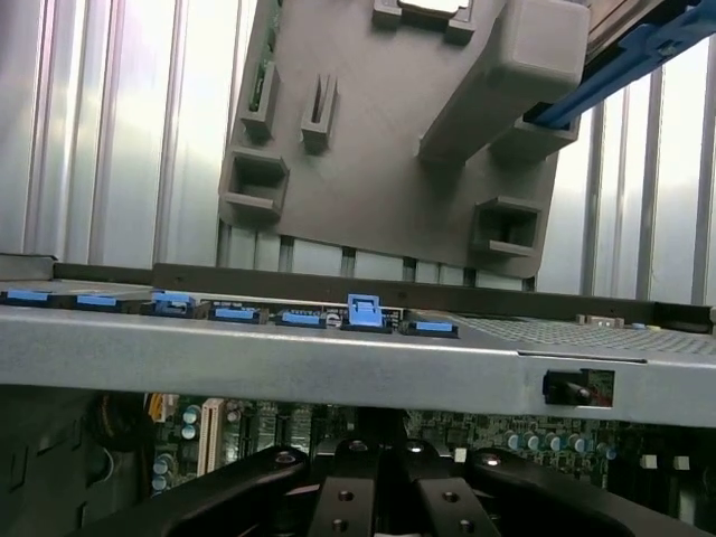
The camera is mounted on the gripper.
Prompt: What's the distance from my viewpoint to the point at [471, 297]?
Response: 27.0 cm.

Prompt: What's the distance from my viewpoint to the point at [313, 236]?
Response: 27.7 cm.

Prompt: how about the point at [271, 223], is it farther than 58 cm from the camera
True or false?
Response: False.

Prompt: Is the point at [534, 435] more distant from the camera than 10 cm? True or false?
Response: True.

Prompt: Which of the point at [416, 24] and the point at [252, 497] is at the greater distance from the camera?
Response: The point at [416, 24].

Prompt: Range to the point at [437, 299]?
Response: 26.9 cm.

